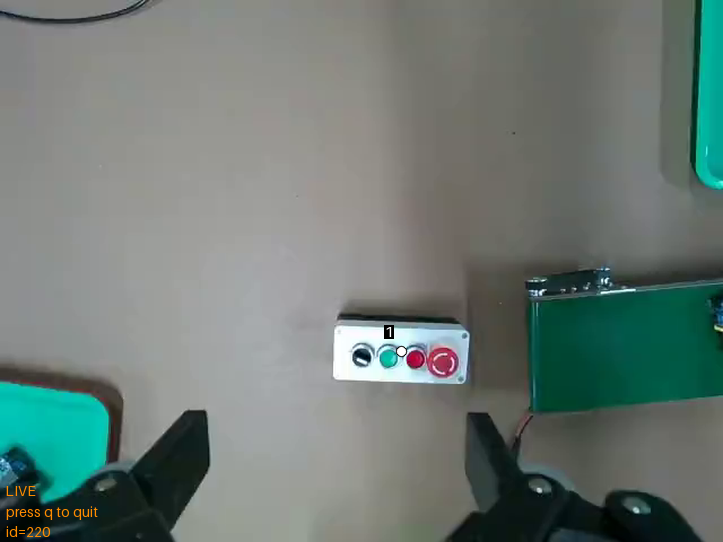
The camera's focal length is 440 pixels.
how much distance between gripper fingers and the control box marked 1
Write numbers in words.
Forty centimetres
